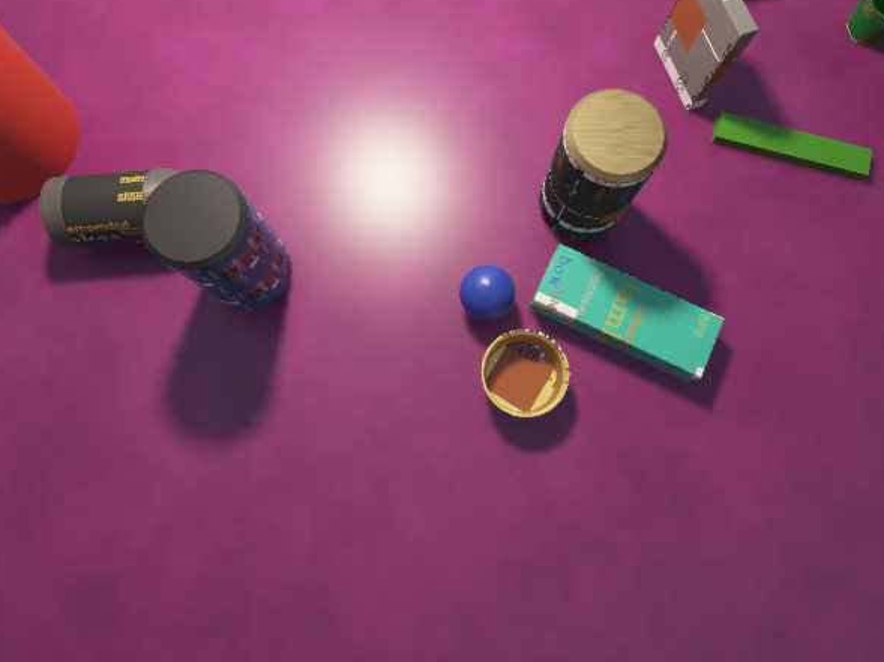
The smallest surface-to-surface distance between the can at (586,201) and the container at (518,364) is 8.5 centimeters.
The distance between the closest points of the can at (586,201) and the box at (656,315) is 1.5 centimeters.
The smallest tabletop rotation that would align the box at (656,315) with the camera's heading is 63°.
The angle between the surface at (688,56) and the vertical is 0°.
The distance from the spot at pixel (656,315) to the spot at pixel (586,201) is 10.6 centimeters.
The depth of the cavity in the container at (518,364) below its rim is 2.5 centimeters.
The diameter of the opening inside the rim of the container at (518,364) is 6.1 centimeters.
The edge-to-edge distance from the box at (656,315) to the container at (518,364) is 2.1 centimeters.
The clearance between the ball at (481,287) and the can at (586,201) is 5.7 centimeters.
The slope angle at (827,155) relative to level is 1°.
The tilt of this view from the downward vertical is 11°.
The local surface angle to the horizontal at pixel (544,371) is 0°.
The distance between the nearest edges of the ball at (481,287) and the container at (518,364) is 1.4 centimeters.
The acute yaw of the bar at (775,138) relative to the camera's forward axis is 73°.
